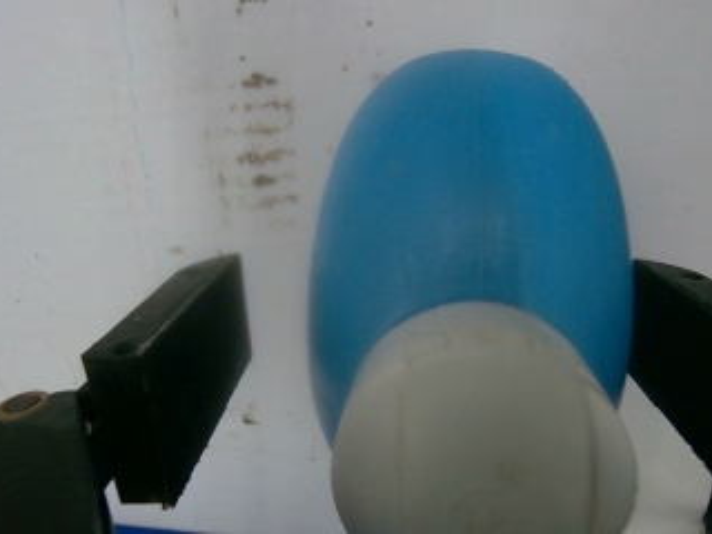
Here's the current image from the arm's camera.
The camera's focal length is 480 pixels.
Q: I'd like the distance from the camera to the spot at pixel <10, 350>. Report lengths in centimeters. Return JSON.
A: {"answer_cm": 28.9}
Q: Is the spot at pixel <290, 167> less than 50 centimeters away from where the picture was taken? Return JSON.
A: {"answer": true}
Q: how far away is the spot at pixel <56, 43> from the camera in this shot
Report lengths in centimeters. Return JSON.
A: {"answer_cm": 23.4}
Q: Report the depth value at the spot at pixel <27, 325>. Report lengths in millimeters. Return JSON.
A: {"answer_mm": 282}
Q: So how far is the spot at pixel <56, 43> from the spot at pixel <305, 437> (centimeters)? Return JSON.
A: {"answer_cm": 23.5}
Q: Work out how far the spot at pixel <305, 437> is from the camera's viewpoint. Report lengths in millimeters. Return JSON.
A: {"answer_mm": 277}
